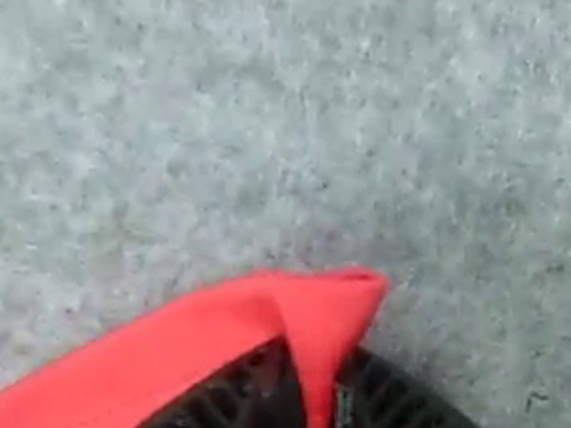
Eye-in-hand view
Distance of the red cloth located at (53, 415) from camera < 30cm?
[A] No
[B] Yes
[B] Yes

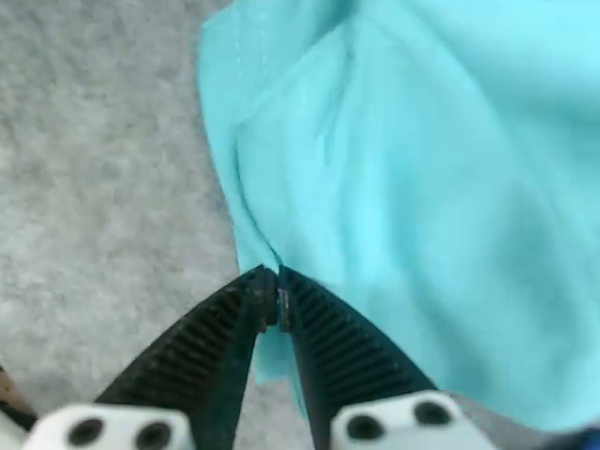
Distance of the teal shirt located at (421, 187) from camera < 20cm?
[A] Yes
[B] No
[A] Yes

